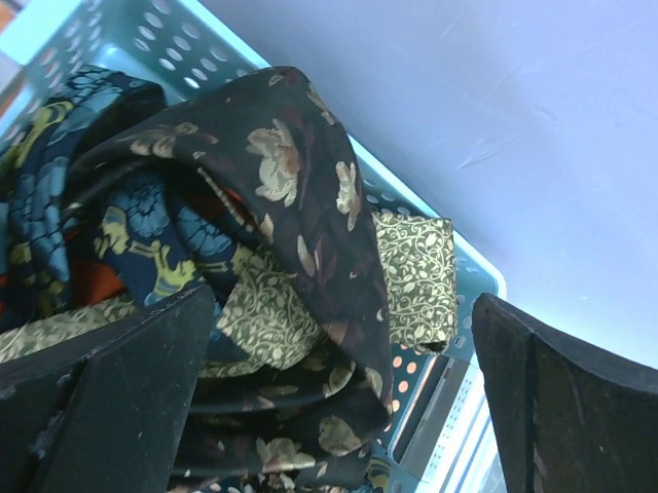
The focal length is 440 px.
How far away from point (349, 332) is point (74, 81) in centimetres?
17.6

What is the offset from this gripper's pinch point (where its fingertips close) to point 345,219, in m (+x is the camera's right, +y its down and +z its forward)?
(0.004, -0.029, 0.049)

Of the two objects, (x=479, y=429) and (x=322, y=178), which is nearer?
(x=322, y=178)

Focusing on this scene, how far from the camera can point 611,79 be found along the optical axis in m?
0.15

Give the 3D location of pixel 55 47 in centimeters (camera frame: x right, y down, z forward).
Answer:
(-10.5, -7.6, 17.4)

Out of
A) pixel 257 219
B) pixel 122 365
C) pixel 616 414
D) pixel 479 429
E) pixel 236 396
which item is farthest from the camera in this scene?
pixel 479 429

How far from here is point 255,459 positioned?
20.6cm

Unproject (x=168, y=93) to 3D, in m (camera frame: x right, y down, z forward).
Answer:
(-0.090, -0.086, 0.253)

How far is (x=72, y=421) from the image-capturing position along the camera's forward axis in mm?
81

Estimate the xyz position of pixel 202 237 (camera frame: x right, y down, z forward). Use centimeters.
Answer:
(-5.5, -0.4, 19.6)

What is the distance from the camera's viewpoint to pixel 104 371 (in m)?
0.09

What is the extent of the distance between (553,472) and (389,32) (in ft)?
0.56

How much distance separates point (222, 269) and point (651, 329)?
0.29 m

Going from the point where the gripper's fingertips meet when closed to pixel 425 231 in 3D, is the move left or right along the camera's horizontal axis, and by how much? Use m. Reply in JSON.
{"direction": "right", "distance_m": 0.051}

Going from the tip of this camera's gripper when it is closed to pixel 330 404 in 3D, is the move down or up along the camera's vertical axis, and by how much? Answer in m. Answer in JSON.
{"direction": "down", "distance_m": 0.062}

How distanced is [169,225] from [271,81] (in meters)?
0.07

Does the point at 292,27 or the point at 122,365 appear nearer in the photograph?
the point at 122,365

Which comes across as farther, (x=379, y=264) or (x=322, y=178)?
(x=379, y=264)

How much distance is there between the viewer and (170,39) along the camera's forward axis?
0.21m

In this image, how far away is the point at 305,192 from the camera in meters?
0.18

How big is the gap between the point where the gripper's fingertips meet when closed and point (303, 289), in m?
0.03

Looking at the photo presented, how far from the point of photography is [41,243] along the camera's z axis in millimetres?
190

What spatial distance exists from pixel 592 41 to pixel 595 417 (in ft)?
0.43

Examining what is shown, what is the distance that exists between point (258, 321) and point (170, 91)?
0.474 ft

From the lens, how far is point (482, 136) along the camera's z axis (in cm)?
21.3

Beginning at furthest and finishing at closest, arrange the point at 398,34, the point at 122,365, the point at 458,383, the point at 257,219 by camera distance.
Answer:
1. the point at 458,383
2. the point at 398,34
3. the point at 257,219
4. the point at 122,365

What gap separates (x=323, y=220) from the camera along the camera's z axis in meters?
0.19
